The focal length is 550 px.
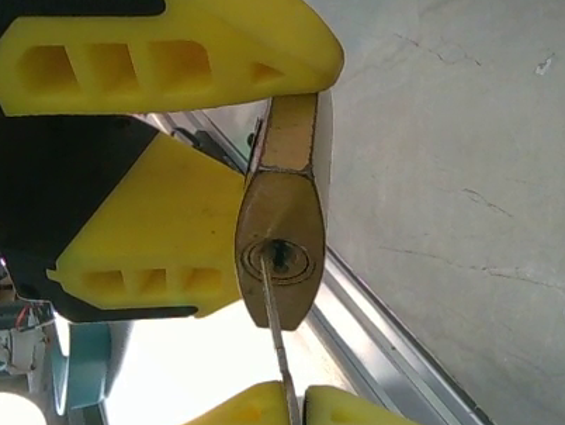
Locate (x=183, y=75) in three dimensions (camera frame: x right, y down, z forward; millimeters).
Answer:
(-19, -26, 104)

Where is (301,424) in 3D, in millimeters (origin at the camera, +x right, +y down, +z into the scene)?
(3, 29, 76)

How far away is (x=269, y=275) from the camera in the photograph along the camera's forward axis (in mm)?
107

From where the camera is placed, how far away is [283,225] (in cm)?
10.0

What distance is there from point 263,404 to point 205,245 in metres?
0.060

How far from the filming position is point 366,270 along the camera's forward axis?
0.360 meters

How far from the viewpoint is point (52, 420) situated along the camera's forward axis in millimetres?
927

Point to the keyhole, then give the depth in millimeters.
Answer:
(283, 256), 107 millimeters

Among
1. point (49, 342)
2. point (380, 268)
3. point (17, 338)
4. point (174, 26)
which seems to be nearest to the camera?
point (174, 26)

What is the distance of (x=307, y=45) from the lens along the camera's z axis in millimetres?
104

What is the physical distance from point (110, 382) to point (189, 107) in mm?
869

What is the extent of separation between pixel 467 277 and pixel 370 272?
0.257ft

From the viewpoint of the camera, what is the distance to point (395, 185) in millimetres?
339

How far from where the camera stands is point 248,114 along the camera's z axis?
1.678 ft

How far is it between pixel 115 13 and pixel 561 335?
232 millimetres

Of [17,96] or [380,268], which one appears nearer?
[17,96]

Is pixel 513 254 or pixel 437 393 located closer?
pixel 513 254

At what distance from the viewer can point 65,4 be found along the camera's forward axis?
91 mm
